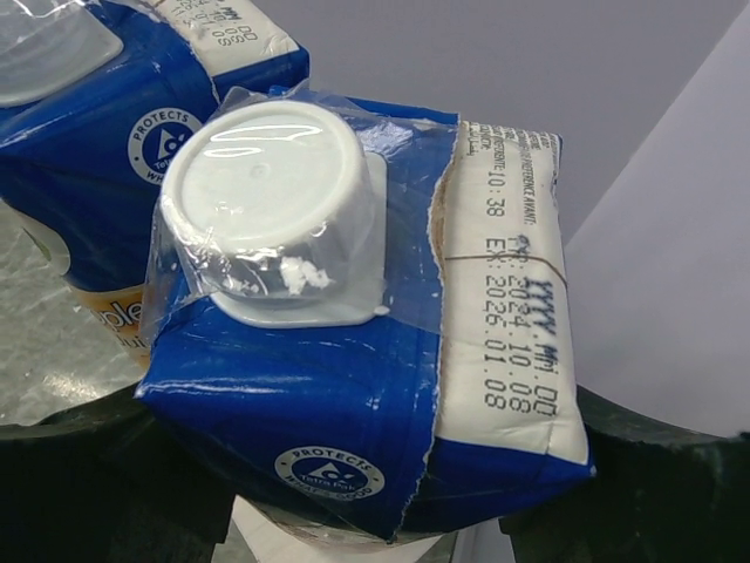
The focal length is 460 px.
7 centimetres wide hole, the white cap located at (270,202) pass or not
Yes
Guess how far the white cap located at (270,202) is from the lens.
About 6.2 centimetres
